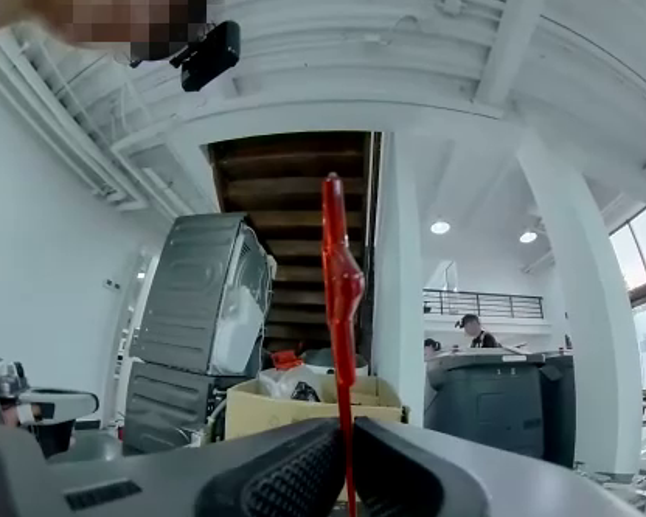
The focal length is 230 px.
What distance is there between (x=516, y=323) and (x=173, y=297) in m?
5.280

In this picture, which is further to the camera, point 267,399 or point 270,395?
point 270,395

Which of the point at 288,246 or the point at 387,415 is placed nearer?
the point at 387,415

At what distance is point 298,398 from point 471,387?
2.411 ft

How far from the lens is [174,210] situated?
2.430 meters

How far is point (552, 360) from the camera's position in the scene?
0.817m

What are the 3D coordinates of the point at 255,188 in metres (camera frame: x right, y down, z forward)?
(-0.570, -0.595, 1.991)

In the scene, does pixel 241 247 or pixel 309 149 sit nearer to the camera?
pixel 241 247

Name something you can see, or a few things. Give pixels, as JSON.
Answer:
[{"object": "red star stick", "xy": [339, 303]}]

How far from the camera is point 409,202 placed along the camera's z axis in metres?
1.128

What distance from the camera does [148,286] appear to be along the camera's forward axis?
2.620 meters

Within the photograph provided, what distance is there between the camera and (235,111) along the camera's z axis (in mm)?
1448

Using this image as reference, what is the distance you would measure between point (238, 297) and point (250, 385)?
524 millimetres

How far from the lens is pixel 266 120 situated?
59.06 inches

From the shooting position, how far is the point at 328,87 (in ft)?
4.392

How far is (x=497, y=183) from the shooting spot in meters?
2.707

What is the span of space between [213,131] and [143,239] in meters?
1.855

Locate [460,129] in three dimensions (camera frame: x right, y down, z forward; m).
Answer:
(0.838, -0.859, 1.297)
